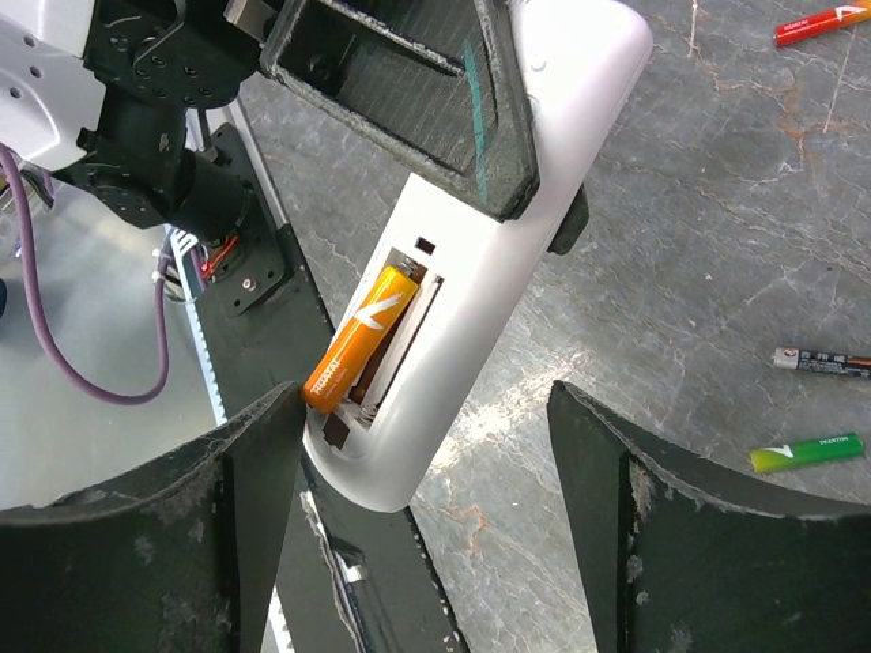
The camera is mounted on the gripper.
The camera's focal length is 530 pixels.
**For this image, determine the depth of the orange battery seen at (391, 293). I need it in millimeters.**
137 mm

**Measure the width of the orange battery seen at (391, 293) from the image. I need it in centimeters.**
1.1 cm

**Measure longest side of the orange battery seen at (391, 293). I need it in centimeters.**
4.6 cm

